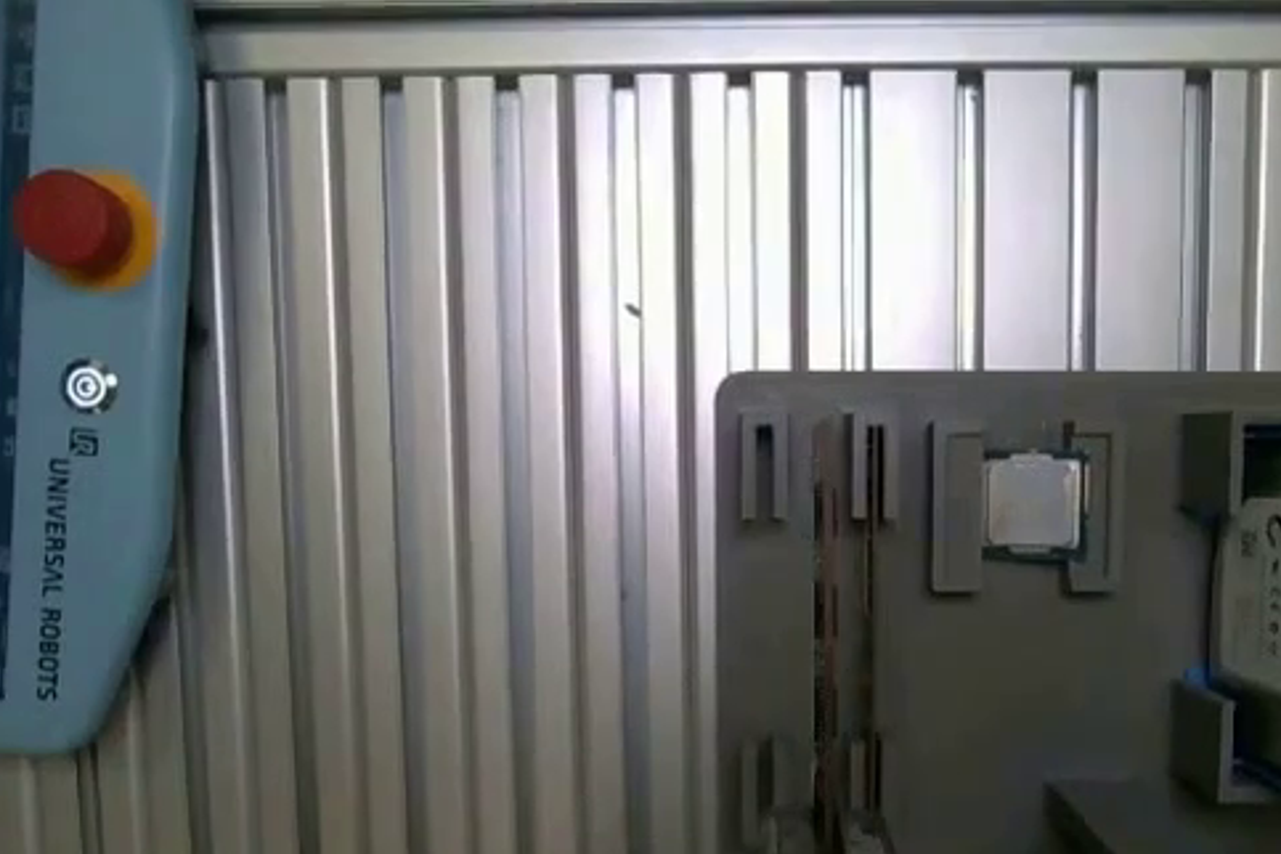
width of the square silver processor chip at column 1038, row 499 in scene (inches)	1.3
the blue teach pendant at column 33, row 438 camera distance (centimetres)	33.3
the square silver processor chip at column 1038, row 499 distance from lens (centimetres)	35.1
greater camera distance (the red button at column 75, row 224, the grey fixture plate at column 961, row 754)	grey fixture plate
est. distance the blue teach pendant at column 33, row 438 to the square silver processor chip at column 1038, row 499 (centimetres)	32.8
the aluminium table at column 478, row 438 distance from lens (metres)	0.366
